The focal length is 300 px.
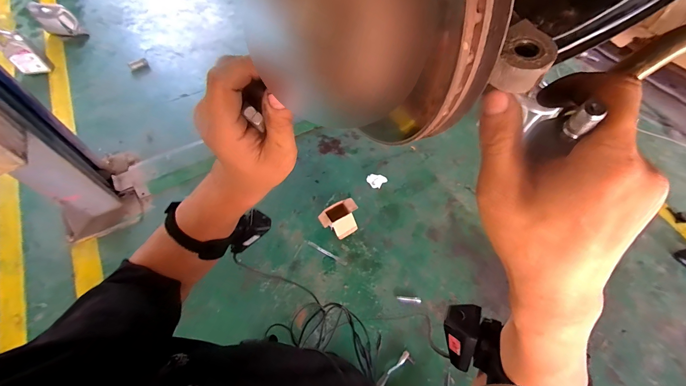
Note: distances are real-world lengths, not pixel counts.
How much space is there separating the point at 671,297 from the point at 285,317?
2.050m

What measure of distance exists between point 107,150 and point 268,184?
6.707ft

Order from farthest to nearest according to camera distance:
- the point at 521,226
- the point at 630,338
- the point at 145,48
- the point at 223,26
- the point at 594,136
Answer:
the point at 223,26
the point at 145,48
the point at 630,338
the point at 521,226
the point at 594,136

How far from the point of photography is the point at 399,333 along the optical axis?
1393mm

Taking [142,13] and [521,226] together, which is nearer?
[521,226]

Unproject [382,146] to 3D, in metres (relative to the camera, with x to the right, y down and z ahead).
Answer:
(0.253, -0.296, 1.884)

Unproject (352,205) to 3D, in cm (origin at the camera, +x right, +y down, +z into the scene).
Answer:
(5.1, 6.9, 161.4)

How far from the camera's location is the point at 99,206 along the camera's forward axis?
153.2cm

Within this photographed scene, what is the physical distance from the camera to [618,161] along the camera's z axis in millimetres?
144

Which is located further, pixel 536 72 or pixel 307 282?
pixel 307 282

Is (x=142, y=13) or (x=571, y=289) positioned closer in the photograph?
(x=571, y=289)

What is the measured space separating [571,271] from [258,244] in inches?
60.10

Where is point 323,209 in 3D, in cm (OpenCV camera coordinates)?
(-11.1, 9.5, 166.0)

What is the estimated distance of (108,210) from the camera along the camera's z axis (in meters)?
1.555

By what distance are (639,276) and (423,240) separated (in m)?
1.354

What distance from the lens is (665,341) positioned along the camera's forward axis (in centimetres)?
146.7

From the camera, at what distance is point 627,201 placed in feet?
0.486

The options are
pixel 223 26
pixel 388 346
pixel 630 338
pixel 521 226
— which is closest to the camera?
pixel 521 226

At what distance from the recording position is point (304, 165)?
1904mm

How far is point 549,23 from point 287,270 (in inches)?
56.69

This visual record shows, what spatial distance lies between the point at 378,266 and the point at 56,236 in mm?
1617

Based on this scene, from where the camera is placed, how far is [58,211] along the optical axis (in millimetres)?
1441

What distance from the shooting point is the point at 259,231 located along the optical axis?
1.263 ft
